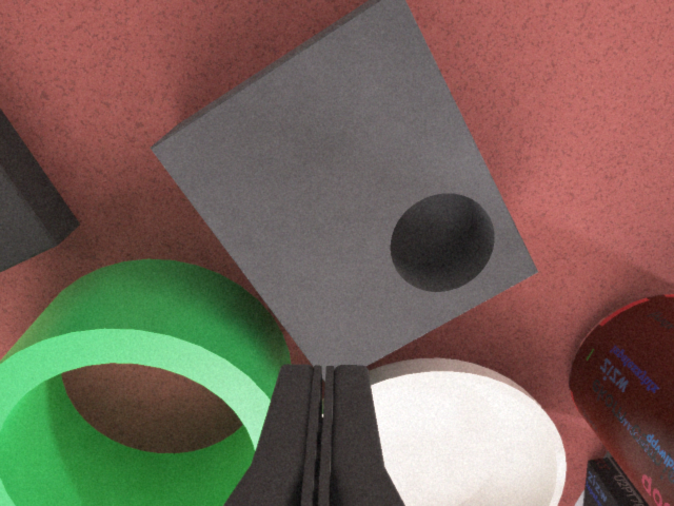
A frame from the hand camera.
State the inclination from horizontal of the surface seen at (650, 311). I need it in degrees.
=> 90
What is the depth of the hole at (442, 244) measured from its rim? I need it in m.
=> 0.022
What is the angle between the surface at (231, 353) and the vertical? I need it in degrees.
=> 0
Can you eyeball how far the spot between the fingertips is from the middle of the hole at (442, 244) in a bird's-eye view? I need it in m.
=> 0.041
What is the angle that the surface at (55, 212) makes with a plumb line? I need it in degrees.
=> 0
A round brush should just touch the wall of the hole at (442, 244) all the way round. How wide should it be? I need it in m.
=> 0.030
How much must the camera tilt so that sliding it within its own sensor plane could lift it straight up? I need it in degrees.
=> 67
